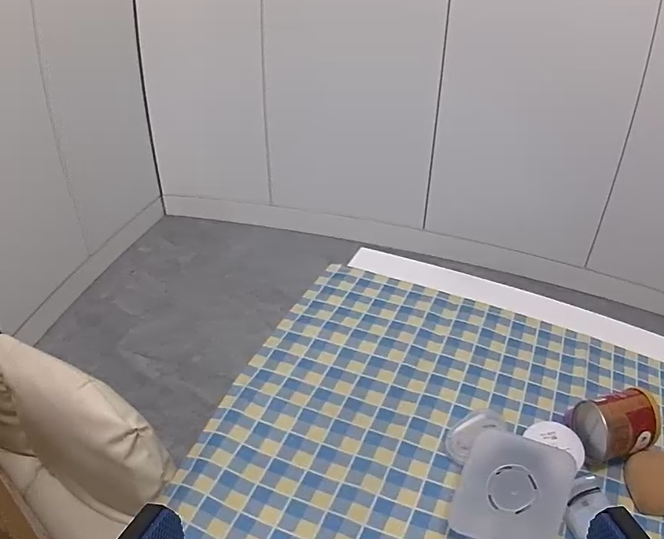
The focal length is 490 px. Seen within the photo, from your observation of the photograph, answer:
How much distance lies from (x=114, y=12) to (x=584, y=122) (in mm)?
1263

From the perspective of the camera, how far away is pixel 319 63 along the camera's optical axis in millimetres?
1157

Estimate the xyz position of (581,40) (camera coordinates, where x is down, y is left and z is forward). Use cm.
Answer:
(-54.7, -52.6, 89.5)

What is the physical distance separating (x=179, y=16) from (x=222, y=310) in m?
0.847

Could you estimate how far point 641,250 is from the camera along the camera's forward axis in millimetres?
1101

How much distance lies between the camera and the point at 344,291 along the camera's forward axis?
1.692ft

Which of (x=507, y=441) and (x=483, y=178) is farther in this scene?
(x=483, y=178)

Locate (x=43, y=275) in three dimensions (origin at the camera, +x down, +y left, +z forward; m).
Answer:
(-0.024, 0.772, 1.134)

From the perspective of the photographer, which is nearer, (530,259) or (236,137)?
(530,259)

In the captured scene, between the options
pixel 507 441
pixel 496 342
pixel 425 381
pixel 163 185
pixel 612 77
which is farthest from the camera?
pixel 163 185

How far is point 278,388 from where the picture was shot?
1.333ft

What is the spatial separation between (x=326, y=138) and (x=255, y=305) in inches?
18.86

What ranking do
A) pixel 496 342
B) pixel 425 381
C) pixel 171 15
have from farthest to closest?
pixel 171 15, pixel 496 342, pixel 425 381

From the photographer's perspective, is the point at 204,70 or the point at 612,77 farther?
the point at 204,70

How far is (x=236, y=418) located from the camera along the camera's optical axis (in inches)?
14.97

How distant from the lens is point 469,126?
112.1 cm

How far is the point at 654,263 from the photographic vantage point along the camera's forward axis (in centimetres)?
110.3

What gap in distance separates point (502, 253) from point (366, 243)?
392 millimetres

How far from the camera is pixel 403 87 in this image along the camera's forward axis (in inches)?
44.15

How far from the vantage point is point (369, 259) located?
0.565 meters

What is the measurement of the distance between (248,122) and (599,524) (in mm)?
1359

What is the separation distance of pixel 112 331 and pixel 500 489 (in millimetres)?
1103

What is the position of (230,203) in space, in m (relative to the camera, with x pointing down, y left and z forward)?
(-0.215, 0.319, 1.506)
